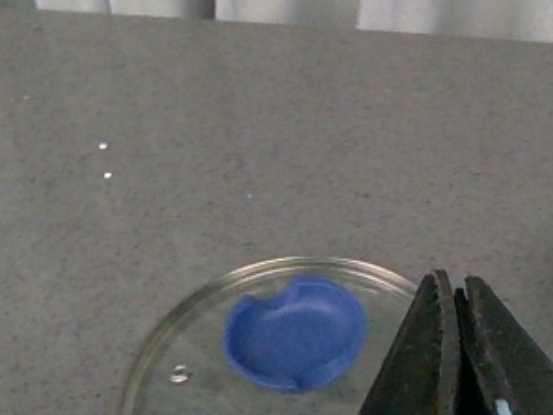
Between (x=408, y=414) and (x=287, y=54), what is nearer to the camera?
(x=408, y=414)

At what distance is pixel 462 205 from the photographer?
450 millimetres

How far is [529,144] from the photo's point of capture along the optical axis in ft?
1.626

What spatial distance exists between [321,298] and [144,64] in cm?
35.6

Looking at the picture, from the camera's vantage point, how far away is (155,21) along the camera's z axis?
687 mm

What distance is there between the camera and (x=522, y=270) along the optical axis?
0.403 meters

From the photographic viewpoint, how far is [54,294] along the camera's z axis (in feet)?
1.388

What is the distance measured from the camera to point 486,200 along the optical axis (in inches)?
17.84

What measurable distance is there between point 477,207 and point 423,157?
62 millimetres

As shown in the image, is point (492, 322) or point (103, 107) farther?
point (103, 107)

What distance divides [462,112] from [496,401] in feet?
1.574

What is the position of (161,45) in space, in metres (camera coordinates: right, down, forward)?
(-0.098, -0.140, 0.650)

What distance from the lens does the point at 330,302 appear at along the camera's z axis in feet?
1.081

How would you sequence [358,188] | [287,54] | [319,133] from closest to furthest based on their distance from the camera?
[358,188] → [319,133] → [287,54]

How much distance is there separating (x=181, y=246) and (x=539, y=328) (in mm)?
205

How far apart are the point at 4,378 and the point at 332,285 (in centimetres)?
16.7

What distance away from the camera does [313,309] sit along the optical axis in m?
0.331

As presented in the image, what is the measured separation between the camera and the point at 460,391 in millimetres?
82

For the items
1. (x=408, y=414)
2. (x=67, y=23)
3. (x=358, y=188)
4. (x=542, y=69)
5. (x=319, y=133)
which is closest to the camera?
(x=408, y=414)

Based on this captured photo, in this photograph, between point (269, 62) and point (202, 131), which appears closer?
point (202, 131)

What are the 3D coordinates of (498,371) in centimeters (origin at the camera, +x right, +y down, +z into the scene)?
(2.3, 1.7, 7.7)

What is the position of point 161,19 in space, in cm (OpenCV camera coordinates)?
(-10.4, -17.3, 68.9)

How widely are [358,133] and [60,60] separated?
10.76 inches
